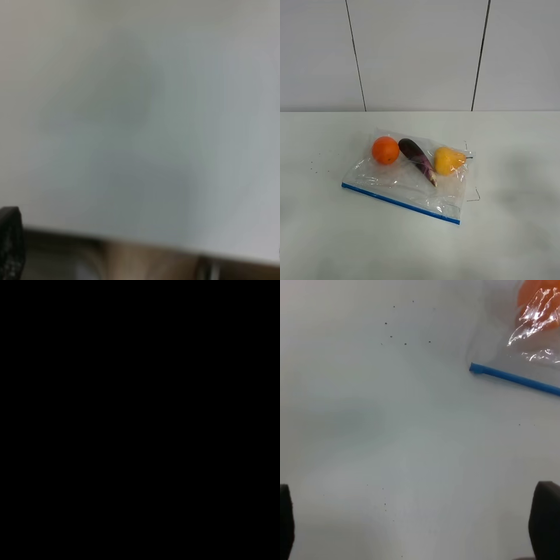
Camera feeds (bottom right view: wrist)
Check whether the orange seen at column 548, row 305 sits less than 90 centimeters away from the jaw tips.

yep

